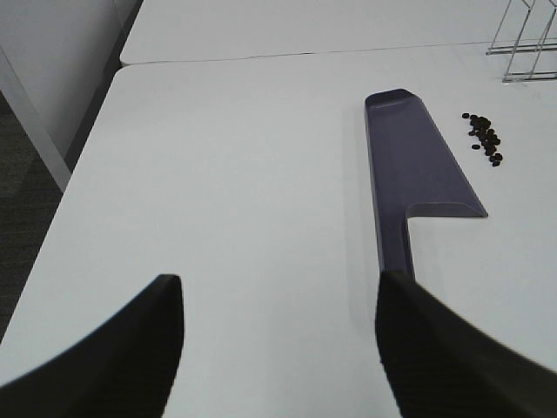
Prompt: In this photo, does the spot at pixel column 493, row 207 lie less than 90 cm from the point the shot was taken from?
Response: Yes.

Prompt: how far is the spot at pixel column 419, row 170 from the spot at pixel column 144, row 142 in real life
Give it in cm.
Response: 35.0

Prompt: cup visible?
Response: No.

